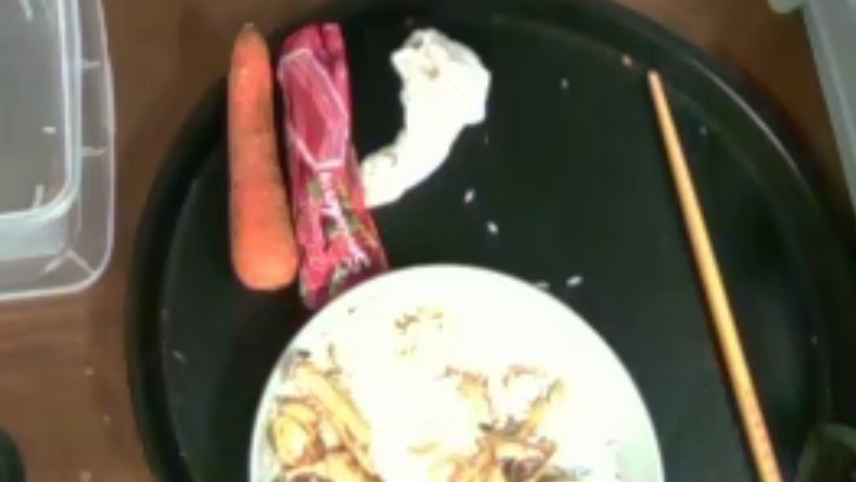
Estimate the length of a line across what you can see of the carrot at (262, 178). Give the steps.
Actual size ~ 12.3 cm
Edge pixels: (257, 33), (266, 287)
Size in the image = sqrt((266 - 257)**2 + (287 - 33)**2) = 254 px
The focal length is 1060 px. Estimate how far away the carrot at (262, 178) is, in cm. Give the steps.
Distance from the camera = focal length * actual size / size in the image = 1060 * 12.3 / 254 = 51.3 cm
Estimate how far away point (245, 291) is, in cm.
50.4
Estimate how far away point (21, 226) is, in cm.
40.5
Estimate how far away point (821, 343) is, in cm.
53.0
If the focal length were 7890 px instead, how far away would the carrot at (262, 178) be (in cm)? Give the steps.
Distance from the camera = focal length * actual size / size in the image = 7890 * 12.3 / 254 = 382.1 cm
